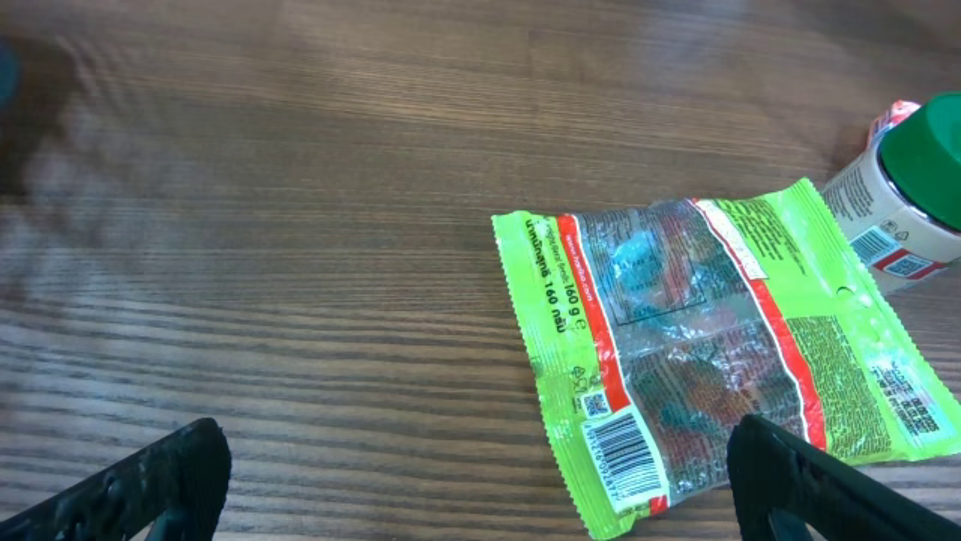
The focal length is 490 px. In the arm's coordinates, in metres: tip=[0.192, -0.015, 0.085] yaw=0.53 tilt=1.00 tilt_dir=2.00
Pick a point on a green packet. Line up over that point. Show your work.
Green packet: pixel (706, 316)
Going straight down, the gripper lands at: (436, 498)
Error right in the picture ≈ 0.110 m
Error up in the picture ≈ 0.071 m
Picture right, in the arm's axes = (cos(yaw), sin(yaw)) = (cos(0.53), sin(0.53)) = (0.863, 0.506)
Picture up, in the arm's axes = (-sin(yaw), cos(yaw)) = (-0.506, 0.863)
Move = error right · picture right + error up · picture up = 0.110 · (0.863, 0.506) + 0.071 · (-0.506, 0.863) = (0.059, 0.117) m
New position = tip + move = (0.192, -0.015) + (0.059, 0.117) = (0.251, 0.102) m
Distance to move = √(0.059² + 0.117²) = 0.131 m
Lined up to begin with (within 0.02 m)? 0.131 ≥ 0.02, so no
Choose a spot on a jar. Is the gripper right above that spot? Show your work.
Jar: pixel (892, 196)
Going straight down, the gripper lands at: (436, 498)
Error right in the picture ≈ 0.194 m
Error up in the picture ≈ 0.121 m
Picture right, in the arm's axes = (cos(yaw), sin(yaw)) = (cos(0.53), sin(0.53)) = (0.863, 0.506)
Picture up, in the arm's axes = (-sin(yaw), cos(yaw)) = (-0.506, 0.863)
Move = error right · picture right + error up · picture up = 0.194 · (0.863, 0.506) + 0.121 · (-0.506, 0.863) = (0.106, 0.203) m
New position = tip + move = (0.192, -0.015) + (0.106, 0.203) = (0.298, 0.188) m
Distance to move = √(0.106² + 0.203²) = 0.229 m
Lined up (within 0.02 m)? 0.229 ≥ 0.02, so no
